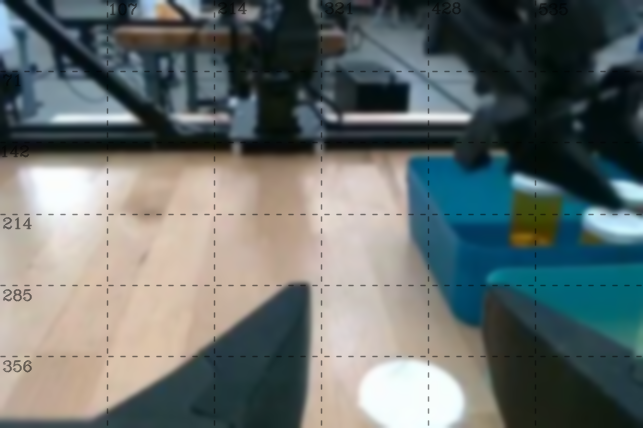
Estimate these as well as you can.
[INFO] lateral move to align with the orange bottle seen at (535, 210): right 0.148 m
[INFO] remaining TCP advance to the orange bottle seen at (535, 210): 0.332 m
